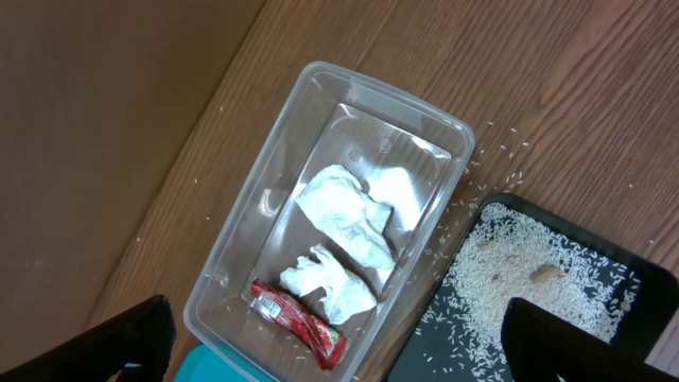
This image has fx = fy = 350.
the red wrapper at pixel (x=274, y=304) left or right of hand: Left
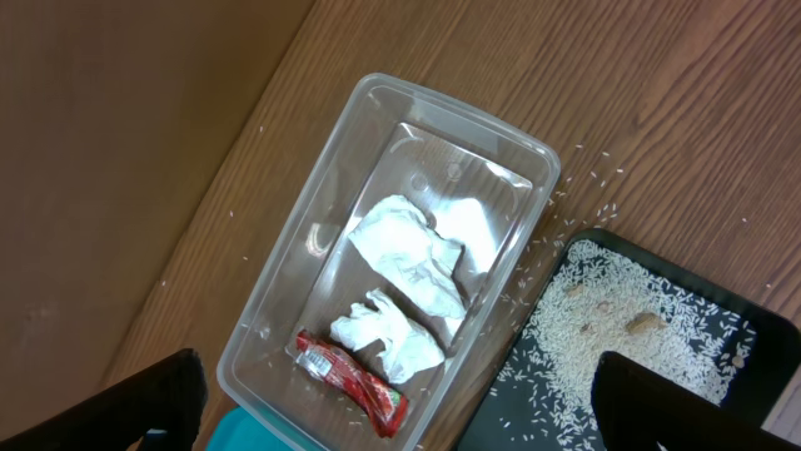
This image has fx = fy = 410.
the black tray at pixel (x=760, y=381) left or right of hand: Right
